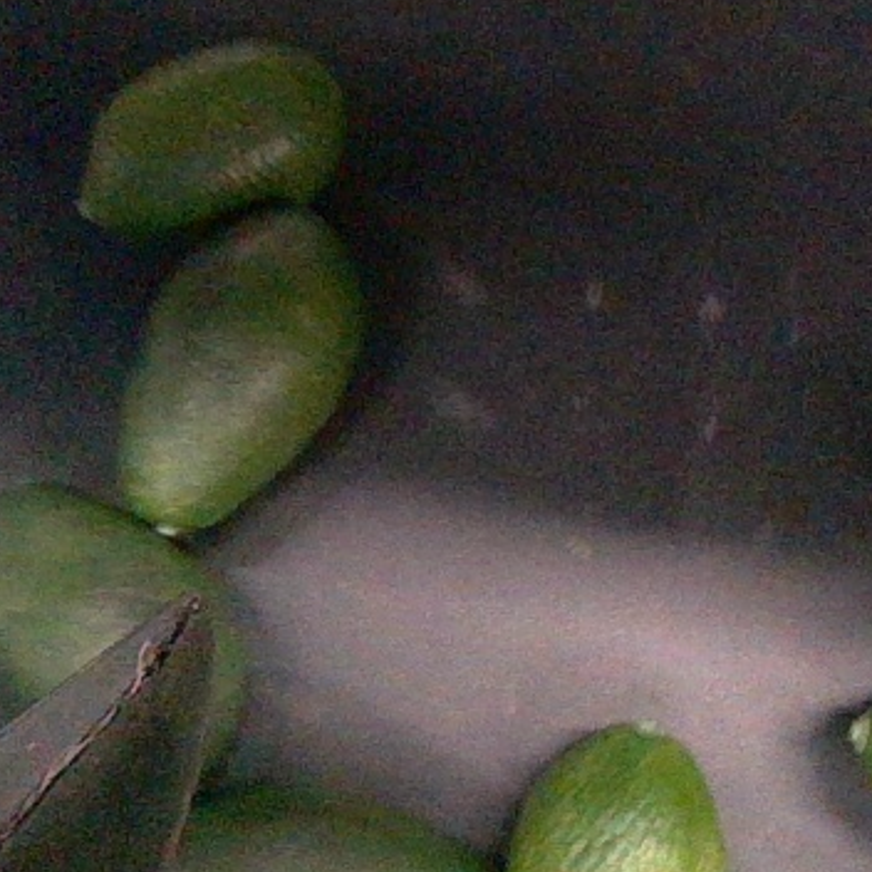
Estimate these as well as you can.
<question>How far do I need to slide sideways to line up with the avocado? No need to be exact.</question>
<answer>right 1 centimetre</answer>
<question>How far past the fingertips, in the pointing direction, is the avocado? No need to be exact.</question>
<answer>7 centimetres</answer>
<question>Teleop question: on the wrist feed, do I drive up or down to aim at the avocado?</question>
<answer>down</answer>
